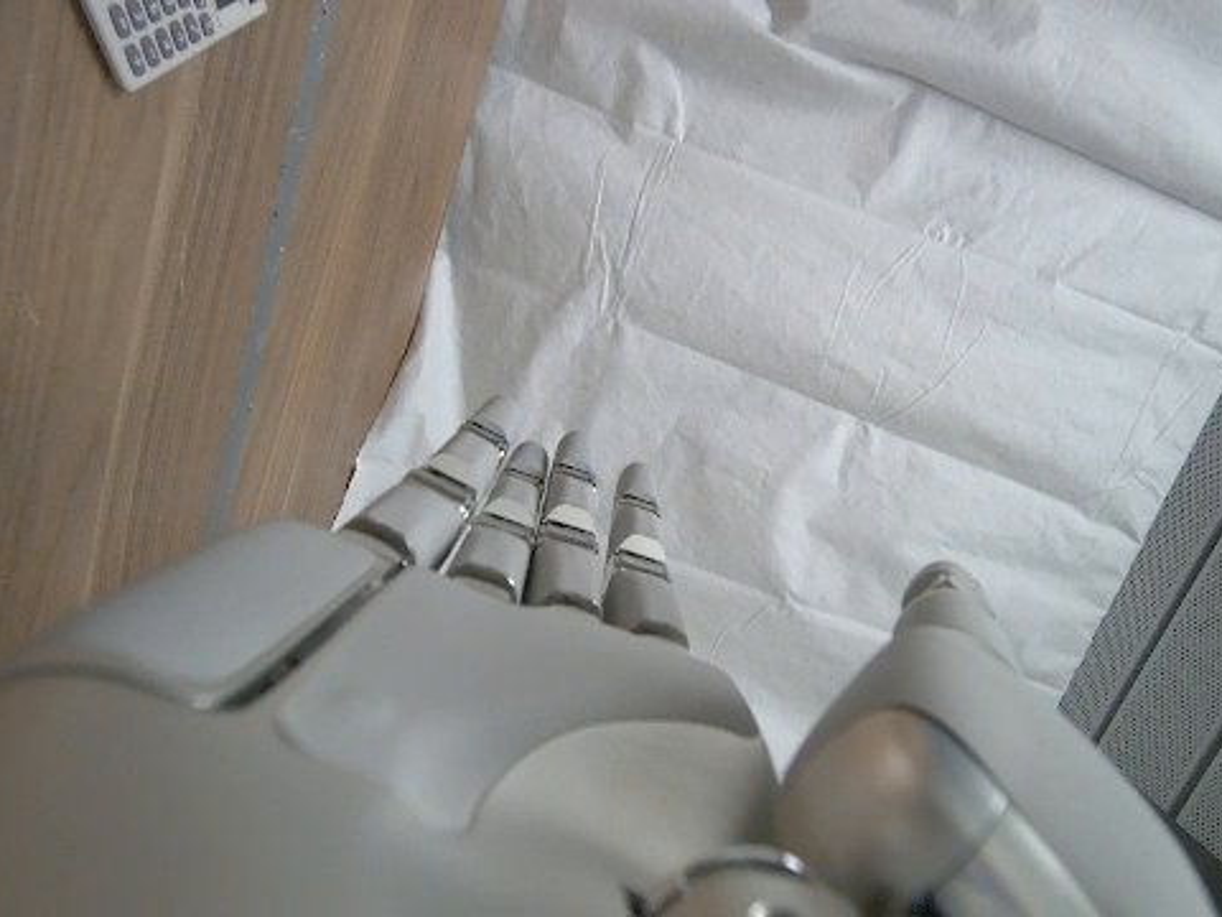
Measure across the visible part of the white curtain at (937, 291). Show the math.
Real size ≈ 85.3 cm
Edge pixels: (495, 58), (1200, 429)
Apparent size = √((1200 - 495)² + (429 - 58)²) = 797 px
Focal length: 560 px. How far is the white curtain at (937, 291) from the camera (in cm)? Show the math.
Depth = focal length · real size / apparent size = 560 · 85.3 / 797 = 59.9 cm
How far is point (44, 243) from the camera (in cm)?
21.5
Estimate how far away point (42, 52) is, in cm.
19.2
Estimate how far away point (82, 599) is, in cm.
30.0
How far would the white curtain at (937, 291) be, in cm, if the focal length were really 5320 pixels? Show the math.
Depth = focal length · real size / apparent size = 5320 · 85.3 / 797 = 569.4 cm
